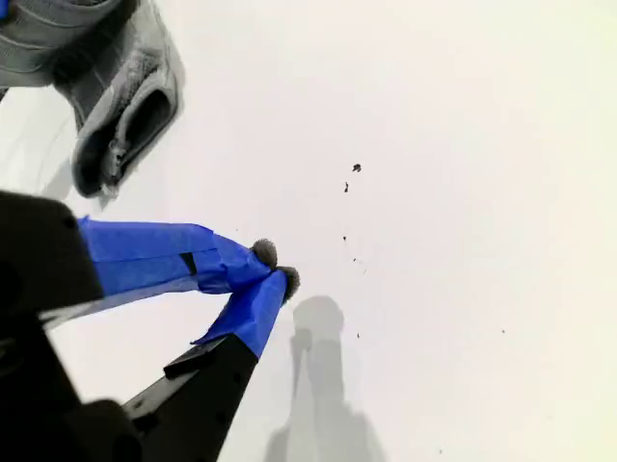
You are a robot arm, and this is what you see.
Prompt: distance camera the towel at (116,96)
Response: 269 mm

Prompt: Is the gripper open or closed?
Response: The gripper is closed, or very nearly so, with its fingertips together.

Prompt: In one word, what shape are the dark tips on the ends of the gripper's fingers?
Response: Round

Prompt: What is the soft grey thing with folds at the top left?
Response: A folded grey cloth

